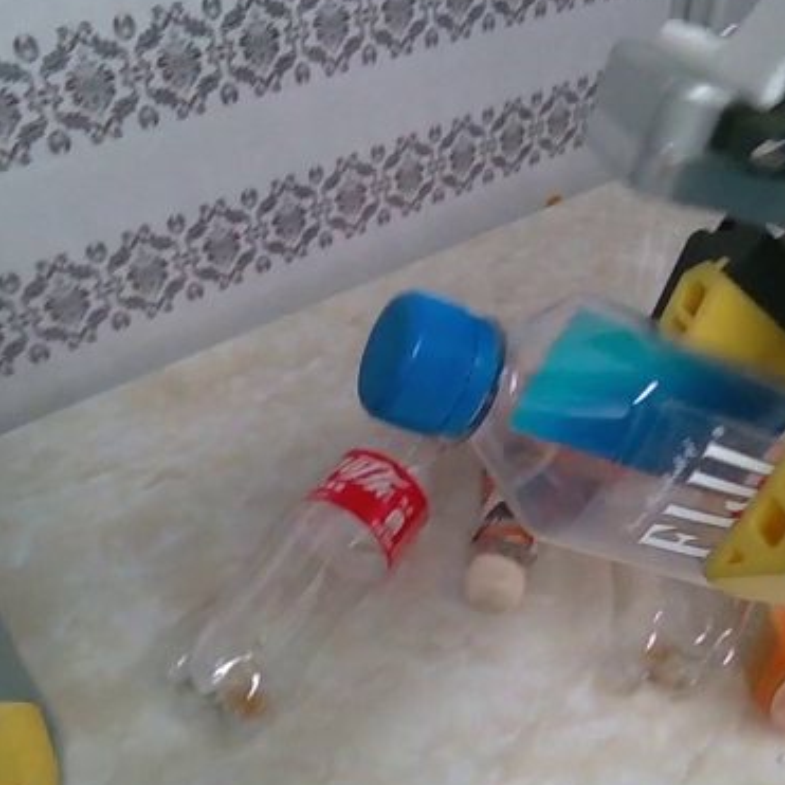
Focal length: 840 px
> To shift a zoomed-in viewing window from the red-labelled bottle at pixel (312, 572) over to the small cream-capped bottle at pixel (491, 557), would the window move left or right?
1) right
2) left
1
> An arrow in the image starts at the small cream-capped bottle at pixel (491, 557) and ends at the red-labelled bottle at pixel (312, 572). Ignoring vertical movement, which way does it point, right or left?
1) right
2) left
2
